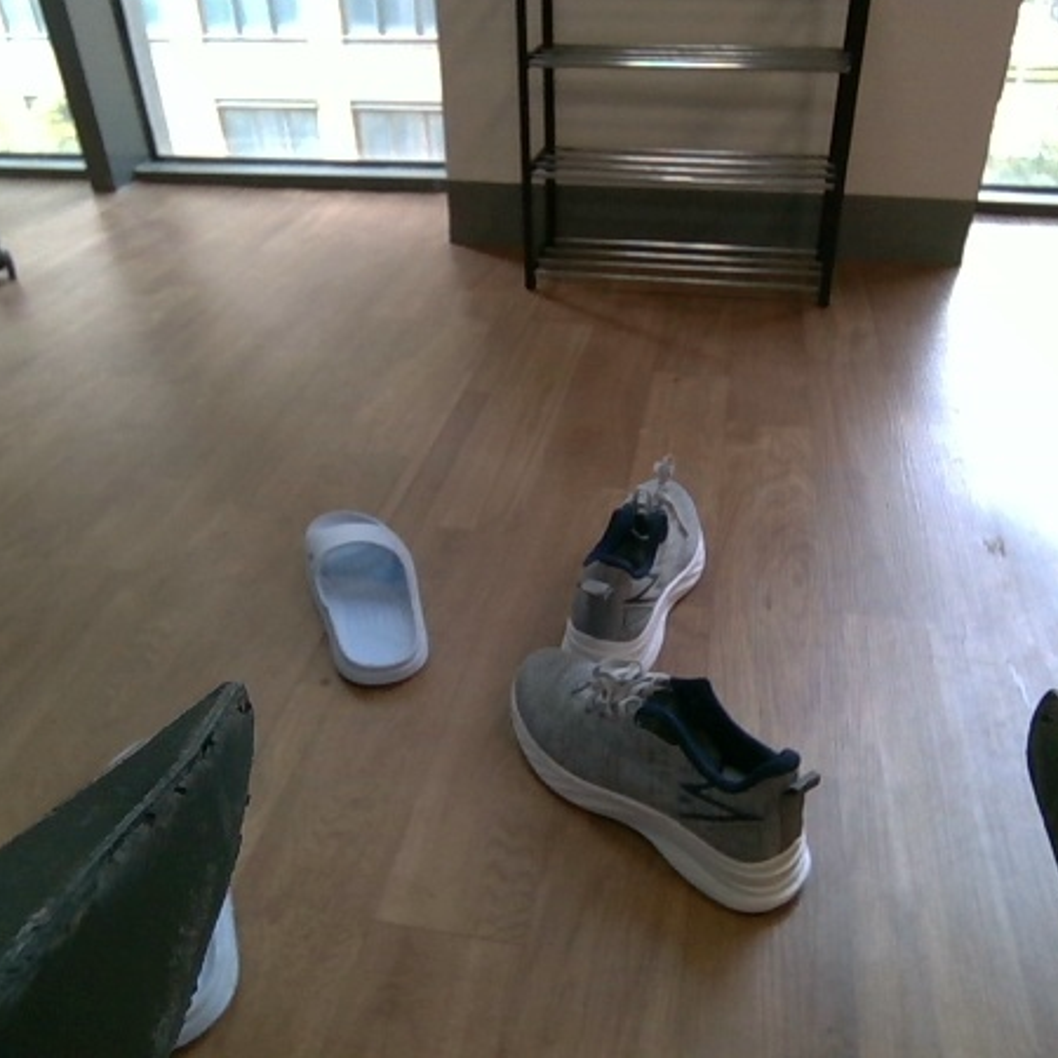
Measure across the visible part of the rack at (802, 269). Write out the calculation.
Actual size ≈ 53.9 cm
Edge pixels: (520, 117), (852, 117)
Size in the image = 852 - 520 = 332 px
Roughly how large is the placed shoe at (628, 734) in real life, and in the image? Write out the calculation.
Actual size ≈ 24.7 cm
Edge pixels: (523, 663), (809, 857)
Size in the image = √((809 - 523)² + (857 - 663)²) = 346 px
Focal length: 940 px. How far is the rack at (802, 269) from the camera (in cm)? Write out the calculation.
Distance = focal length × actual size / size in the image = 940 × 53.9 / 332 = 152.6 cm
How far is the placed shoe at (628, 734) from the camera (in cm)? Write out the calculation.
Distance = focal length × actual size / size in the image = 940 × 24.7 / 346 = 67.1 cm
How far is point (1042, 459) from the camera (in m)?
1.10
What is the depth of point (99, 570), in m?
0.93
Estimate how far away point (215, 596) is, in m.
0.89
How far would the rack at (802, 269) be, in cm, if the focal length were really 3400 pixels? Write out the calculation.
Distance = focal length × actual size / size in the image = 3400 × 53.9 / 332 = 552.0 cm
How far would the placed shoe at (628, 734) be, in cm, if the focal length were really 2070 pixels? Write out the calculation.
Distance = focal length × actual size / size in the image = 2070 × 24.7 / 346 = 147.8 cm
